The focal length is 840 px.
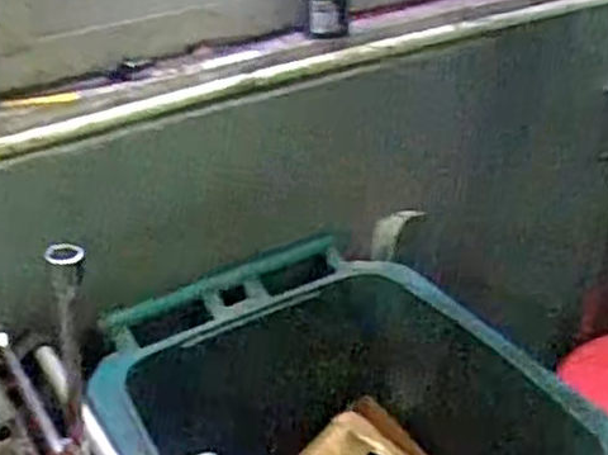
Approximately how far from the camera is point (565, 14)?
1.363 m

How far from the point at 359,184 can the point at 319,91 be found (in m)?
0.253

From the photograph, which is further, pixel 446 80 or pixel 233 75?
pixel 446 80

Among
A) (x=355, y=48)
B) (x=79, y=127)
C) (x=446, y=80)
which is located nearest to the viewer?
(x=79, y=127)

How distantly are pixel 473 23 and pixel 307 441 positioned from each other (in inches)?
25.29

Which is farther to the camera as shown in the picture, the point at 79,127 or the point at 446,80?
the point at 446,80

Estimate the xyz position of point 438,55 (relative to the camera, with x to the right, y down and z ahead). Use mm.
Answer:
(193, -249, 1225)

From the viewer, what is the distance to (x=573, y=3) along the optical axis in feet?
4.427

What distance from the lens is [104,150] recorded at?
3.277ft

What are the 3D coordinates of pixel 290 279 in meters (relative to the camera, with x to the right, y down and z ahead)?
(-0.019, 0.069, 1.125)

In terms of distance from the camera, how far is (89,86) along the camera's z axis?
941mm

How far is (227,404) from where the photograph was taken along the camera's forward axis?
1.120 m

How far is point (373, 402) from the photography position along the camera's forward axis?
3.831 ft

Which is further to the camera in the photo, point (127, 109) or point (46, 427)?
point (127, 109)

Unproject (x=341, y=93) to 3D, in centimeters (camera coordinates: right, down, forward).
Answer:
(5.0, -18.1, 113.0)

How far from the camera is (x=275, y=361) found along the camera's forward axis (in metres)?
1.113

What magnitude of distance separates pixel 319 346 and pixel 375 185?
325mm

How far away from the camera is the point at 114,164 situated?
102.5 cm

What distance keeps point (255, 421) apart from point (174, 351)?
0.525 ft

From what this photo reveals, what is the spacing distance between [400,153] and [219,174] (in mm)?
332

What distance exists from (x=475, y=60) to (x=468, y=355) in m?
0.467

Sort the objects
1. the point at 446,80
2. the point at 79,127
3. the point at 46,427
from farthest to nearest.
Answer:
1. the point at 446,80
2. the point at 79,127
3. the point at 46,427

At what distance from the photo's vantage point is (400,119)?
127.0cm
